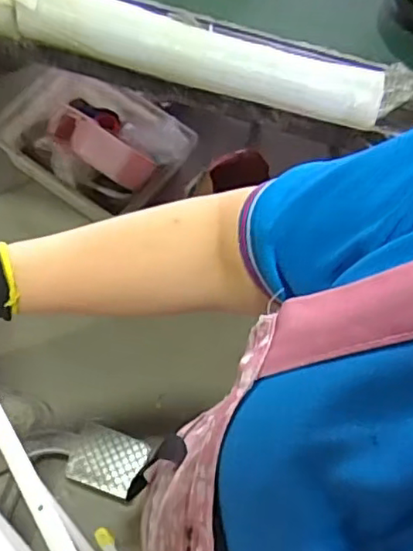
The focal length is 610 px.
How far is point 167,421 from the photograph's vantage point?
152.3cm

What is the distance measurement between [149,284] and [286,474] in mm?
200

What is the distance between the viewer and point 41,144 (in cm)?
168.3

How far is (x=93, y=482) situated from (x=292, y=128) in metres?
0.800

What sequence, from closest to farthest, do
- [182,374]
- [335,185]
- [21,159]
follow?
[335,185], [182,374], [21,159]

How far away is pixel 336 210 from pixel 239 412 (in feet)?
0.406

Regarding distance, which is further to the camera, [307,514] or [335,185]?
[335,185]

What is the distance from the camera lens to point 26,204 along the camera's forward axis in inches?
69.08

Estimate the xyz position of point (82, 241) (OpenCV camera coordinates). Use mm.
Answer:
(-82, -21, 397)

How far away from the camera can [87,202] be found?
170.7cm

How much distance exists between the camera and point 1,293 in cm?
38.1

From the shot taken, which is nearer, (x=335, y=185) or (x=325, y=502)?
(x=325, y=502)

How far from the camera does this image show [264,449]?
247mm

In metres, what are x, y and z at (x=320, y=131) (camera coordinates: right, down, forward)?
(0.157, -0.198, 0.898)

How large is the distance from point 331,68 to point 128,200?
929mm

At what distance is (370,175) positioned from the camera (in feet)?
1.046

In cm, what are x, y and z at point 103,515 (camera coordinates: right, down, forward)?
(-23.8, 55.3, 134.1)

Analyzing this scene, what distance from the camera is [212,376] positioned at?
150.5 cm

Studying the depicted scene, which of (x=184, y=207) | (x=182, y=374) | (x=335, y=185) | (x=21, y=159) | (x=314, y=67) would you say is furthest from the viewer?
(x=21, y=159)

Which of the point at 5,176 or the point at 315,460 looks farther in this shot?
the point at 5,176

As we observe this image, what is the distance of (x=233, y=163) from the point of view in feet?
4.952

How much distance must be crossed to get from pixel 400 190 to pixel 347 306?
7.0cm
